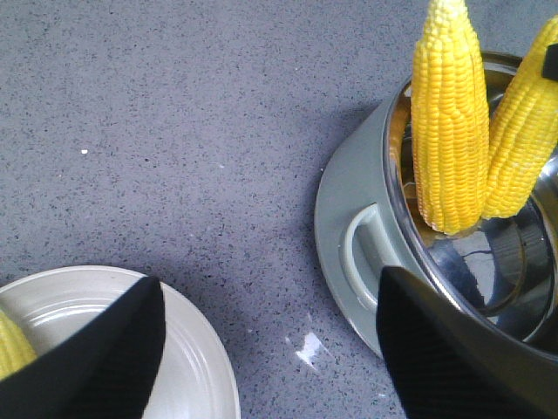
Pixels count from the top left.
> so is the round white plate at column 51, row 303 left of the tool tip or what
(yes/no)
Yes
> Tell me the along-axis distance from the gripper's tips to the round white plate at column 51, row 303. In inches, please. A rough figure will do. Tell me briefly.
Approximately 6 inches.
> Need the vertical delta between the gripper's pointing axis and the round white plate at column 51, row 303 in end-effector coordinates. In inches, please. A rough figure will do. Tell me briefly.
4 inches down relative to the gripper axis.
